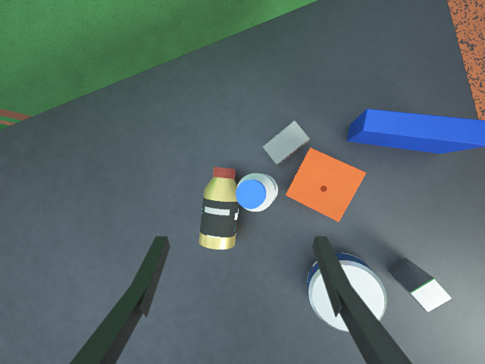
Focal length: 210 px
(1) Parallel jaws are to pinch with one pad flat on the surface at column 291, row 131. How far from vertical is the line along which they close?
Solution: 0°
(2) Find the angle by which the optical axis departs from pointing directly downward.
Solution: 13°
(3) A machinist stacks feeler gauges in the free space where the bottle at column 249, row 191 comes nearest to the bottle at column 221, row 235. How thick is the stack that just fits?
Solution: 0.2 in
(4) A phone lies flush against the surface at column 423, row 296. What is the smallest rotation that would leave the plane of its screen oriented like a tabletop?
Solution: 0°
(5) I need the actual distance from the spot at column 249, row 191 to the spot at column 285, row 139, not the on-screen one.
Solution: 3.8 in
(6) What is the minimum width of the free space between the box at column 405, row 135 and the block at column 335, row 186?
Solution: 1.3 in
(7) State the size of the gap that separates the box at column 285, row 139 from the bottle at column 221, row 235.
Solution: 1.8 in
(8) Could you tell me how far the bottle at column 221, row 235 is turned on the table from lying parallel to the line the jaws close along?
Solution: 84°
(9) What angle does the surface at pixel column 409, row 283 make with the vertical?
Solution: 0°
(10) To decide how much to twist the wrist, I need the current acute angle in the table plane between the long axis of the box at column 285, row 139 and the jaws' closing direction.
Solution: 38°
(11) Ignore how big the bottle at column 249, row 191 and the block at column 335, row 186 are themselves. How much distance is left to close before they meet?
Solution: 0.5 in
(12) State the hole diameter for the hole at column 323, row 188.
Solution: 0.3 in
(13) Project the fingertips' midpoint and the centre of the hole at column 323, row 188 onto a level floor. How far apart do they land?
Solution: 2.6 in
